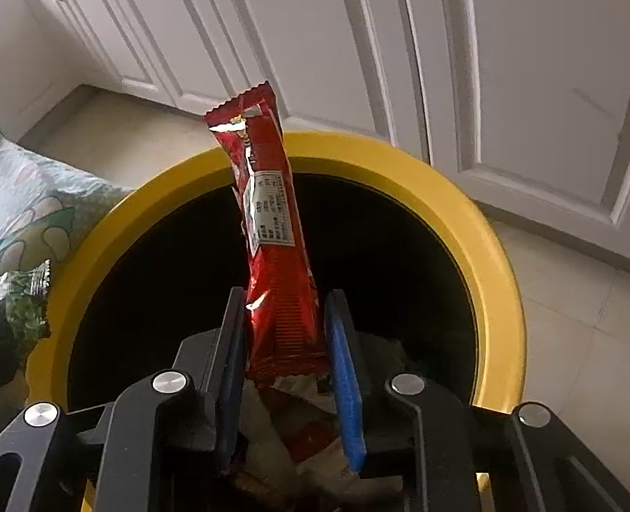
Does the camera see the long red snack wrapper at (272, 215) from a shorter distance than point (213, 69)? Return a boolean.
True
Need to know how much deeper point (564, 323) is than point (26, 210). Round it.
Just about 36cm.
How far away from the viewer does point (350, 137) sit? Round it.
The camera is 25cm from point (350, 137).
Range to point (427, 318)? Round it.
It's about 26cm away.
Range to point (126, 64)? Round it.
The camera is 114cm from point (126, 64).
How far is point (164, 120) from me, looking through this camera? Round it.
That's 130cm.
